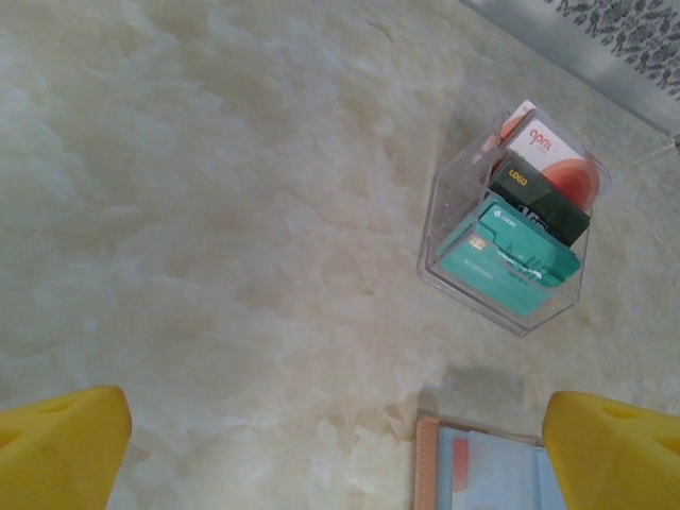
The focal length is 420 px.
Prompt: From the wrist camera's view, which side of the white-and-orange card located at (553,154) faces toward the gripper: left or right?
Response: left

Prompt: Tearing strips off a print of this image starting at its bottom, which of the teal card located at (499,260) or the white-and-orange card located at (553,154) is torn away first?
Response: the teal card

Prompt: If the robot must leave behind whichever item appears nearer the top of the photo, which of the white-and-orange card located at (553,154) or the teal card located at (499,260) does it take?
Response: the teal card

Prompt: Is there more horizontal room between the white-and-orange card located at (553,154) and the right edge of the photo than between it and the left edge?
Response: no

